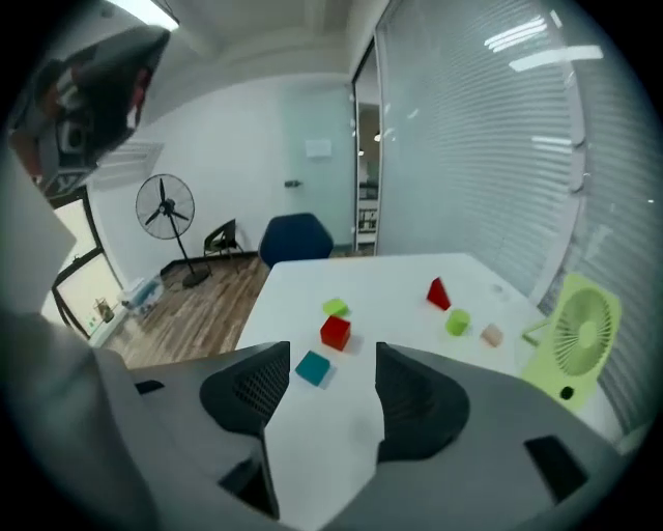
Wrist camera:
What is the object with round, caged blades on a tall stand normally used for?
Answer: It is normally used to circulate air and keep people cool.
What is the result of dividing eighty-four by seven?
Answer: Twelve.
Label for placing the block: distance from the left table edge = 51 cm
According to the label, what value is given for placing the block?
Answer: The label gives a value of 51 cm.
Please determine how far apart pixel (476,255) and the spot near (394,274) are.
Answer: 12.9 inches
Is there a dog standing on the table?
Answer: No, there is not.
How far off is the spot near (394,274) from whoever took this picture?
Answer: 13.5 inches
Compare pixel (236,180) with pixel (391,160): which one is closer to the camera?
Answer: pixel (391,160)
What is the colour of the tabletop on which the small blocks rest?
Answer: It is white.
Depth reading at pixel (341,207)?
Answer: 77.8 inches
